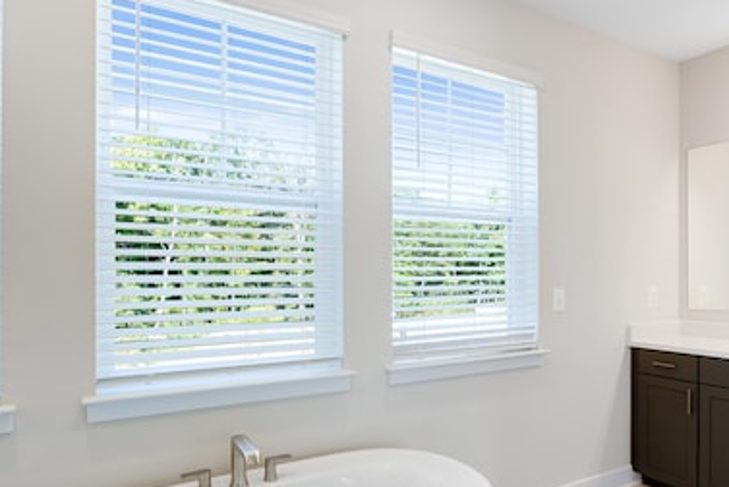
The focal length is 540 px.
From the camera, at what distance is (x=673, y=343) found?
290cm

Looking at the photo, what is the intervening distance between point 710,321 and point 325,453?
2.52 meters

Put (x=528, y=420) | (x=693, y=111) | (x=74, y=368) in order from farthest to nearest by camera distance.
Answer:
(x=693, y=111)
(x=528, y=420)
(x=74, y=368)

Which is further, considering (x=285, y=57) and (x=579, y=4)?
(x=579, y=4)

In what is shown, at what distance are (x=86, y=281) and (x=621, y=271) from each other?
2690 millimetres

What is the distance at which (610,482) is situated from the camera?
2.92m

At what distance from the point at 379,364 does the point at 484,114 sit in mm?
1330

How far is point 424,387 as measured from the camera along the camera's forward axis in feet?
7.94

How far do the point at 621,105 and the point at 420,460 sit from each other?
2.38 metres

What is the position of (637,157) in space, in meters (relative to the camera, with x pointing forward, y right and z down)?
(3.16, 1.66, -0.52)

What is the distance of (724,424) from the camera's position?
254 centimetres

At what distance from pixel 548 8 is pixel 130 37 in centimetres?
202

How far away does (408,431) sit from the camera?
2.37 meters

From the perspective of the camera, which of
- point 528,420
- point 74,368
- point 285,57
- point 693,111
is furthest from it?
point 693,111

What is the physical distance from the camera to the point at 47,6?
1.89 meters

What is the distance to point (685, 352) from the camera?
273 cm

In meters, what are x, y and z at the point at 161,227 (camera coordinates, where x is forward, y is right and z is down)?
(2.01, -0.70, -0.05)

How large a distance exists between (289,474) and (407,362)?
703 millimetres

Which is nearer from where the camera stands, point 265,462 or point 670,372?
point 265,462

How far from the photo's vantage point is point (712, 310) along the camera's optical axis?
3.09 metres

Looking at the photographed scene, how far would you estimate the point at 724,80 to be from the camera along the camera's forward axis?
3.12m

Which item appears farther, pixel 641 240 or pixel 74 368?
pixel 641 240

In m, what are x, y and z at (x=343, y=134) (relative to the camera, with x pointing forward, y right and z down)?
(2.31, -0.07, -0.44)
